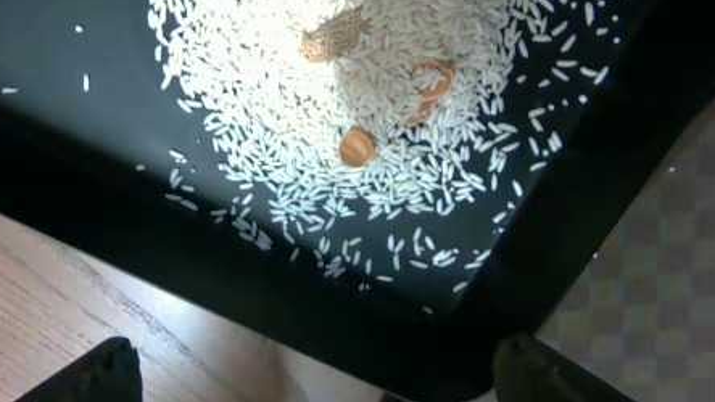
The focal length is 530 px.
Question: If the gripper moves 20 centimeters in the direction it points, is it still short of the black tray at (39,168), or not?
Answer: no

Question: Find the left/right offset of the black tray at (39,168) relative to the tips of the gripper.
Answer: left 10.4 centimeters

